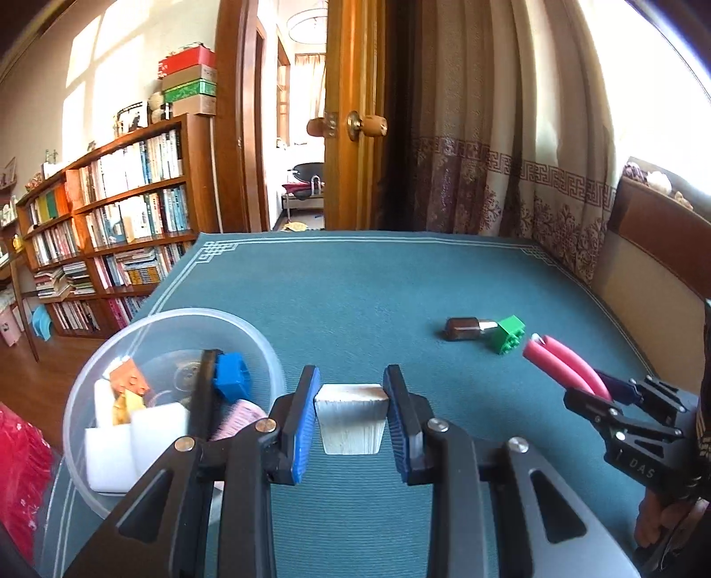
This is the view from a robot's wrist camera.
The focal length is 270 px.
Prompt: Please report the distance between the lens and the blue brick at (231, 378). Tell me briefly.
Response: 19.1 centimetres, roughly.

Prompt: the depth at the tube at (565, 360)? Tell me briefly.
Response: 16.5 centimetres from the camera.

Prompt: Camera-wise, the wooden door at (356, 125) or the white wedge-shaped block at (351, 418), which is closer? Tell me briefly.
Response: The white wedge-shaped block.

Prompt: Find which of the surface at (287, 315) and the teal cloth at (356, 285) lies farther from the camera. Answer in a sentence.
Response: The teal cloth at (356, 285) sits farther back.

Prompt: I'd like the distance from the camera to the surface at (131, 271). Answer in a sentence.
Response: I'd estimate 108.1 centimetres.

